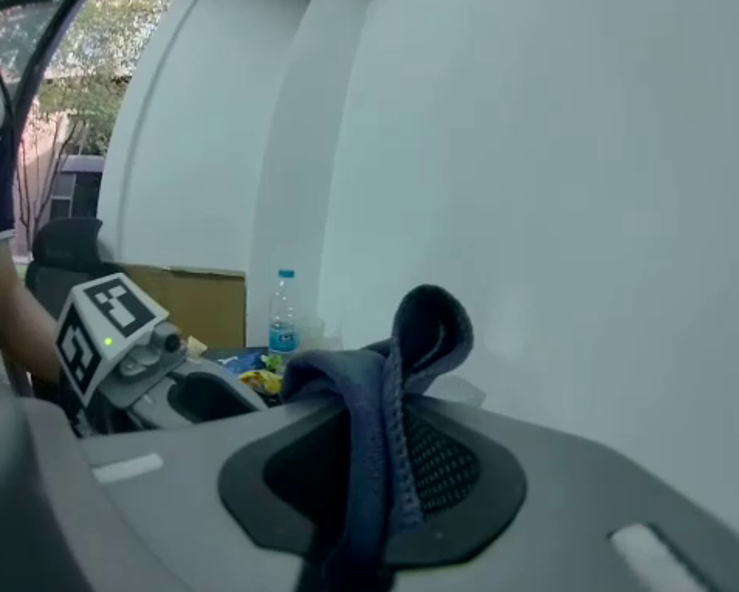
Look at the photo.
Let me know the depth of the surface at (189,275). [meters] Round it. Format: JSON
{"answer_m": 0.73}
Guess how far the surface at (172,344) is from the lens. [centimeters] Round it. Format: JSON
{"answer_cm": 17}
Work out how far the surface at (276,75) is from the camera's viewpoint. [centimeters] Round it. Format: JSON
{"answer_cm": 69}
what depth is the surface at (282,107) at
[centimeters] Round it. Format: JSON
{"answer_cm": 51}
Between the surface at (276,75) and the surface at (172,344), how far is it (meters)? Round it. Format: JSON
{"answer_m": 1.09}
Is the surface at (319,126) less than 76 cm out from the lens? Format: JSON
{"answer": true}
